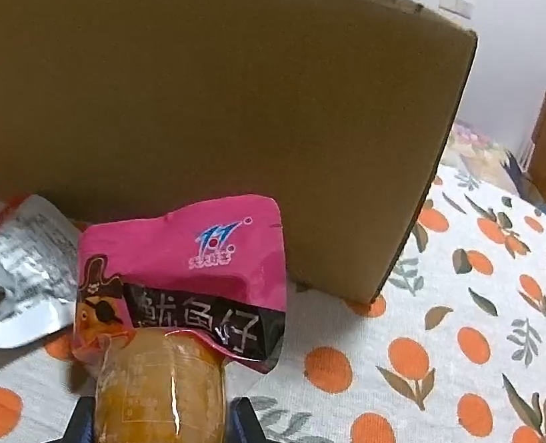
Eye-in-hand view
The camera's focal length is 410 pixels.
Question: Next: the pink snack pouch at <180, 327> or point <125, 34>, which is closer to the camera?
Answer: The pink snack pouch at <180, 327>

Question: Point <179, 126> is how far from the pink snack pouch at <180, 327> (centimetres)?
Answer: 7.7 centimetres

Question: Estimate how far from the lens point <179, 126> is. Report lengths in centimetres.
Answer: 14.6 centimetres

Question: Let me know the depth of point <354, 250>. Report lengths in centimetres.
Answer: 16.2 centimetres

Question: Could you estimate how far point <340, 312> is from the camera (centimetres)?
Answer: 17.4 centimetres

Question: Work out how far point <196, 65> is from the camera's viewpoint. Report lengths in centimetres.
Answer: 13.0 centimetres

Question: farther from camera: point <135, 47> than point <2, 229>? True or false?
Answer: False

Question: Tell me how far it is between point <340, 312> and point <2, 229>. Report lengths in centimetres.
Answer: 15.4 centimetres

